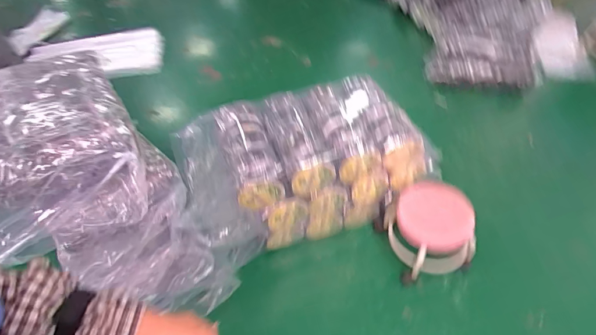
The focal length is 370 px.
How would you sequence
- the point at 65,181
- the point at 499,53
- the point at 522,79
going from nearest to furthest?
the point at 65,181 < the point at 522,79 < the point at 499,53

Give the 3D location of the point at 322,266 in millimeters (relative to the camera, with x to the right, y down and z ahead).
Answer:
(97, 395, 1467)

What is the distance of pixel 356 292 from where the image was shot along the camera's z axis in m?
1.392

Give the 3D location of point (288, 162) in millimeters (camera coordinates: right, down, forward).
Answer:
(-29, -16, 1179)

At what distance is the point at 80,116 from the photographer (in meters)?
1.100

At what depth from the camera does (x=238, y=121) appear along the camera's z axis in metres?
1.288

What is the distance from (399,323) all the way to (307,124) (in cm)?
79.8

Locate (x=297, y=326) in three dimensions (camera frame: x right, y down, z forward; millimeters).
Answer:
(-3, 607, 1395)

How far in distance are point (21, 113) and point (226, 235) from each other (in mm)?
739

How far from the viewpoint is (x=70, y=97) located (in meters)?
1.183

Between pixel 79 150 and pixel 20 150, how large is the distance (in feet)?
0.479

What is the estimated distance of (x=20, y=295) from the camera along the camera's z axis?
346 millimetres

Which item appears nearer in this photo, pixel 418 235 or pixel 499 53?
pixel 418 235

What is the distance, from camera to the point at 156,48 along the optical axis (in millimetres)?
2568

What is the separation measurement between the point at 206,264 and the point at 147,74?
151.3 cm

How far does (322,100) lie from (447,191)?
0.577 metres

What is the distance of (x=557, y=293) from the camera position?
1.327 m

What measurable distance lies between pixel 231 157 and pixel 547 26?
7.637 ft

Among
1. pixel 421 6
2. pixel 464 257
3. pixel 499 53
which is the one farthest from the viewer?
pixel 421 6

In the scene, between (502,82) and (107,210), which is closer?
(107,210)

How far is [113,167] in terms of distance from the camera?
40.21 inches

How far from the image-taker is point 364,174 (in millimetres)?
1356

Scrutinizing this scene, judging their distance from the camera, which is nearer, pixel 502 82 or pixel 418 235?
pixel 418 235
